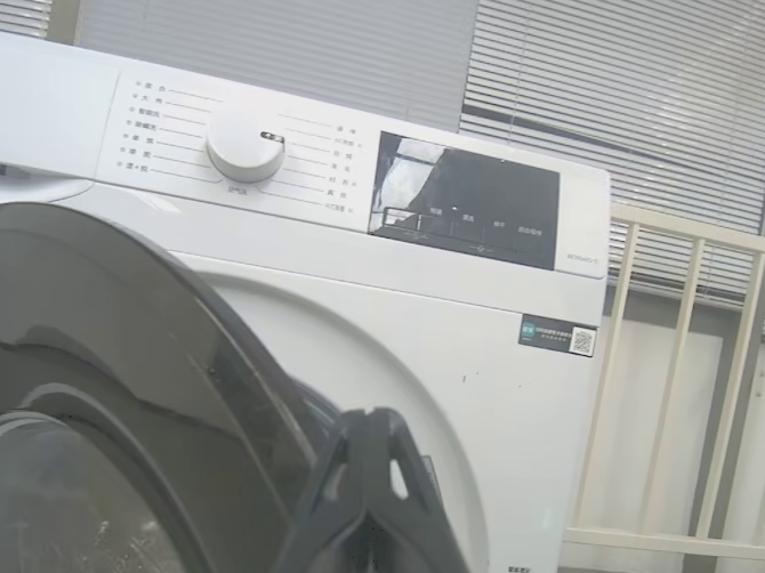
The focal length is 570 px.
From the viewpoint of someone looking back toward the camera, is the knob on their left or right?
Answer:
Right.
Would you need to subtract from the knob's x-coordinate to reach the centre's x?
Answer:
No.
